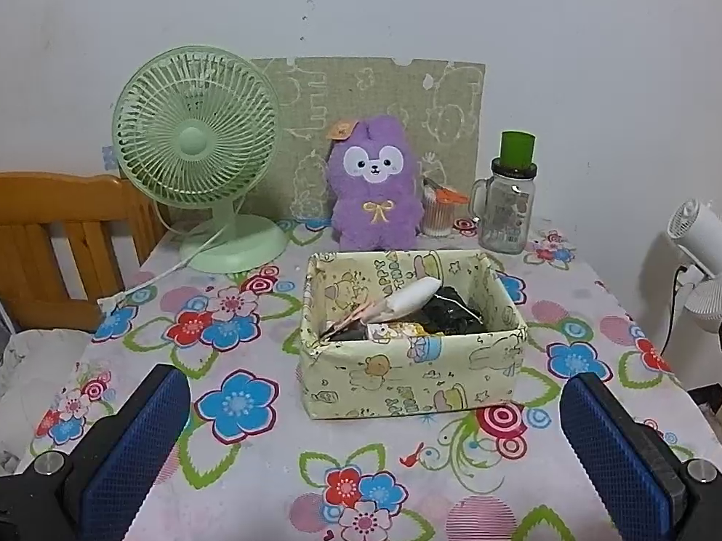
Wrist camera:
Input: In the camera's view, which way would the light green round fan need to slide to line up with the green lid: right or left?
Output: right
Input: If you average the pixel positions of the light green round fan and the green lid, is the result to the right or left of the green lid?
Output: left
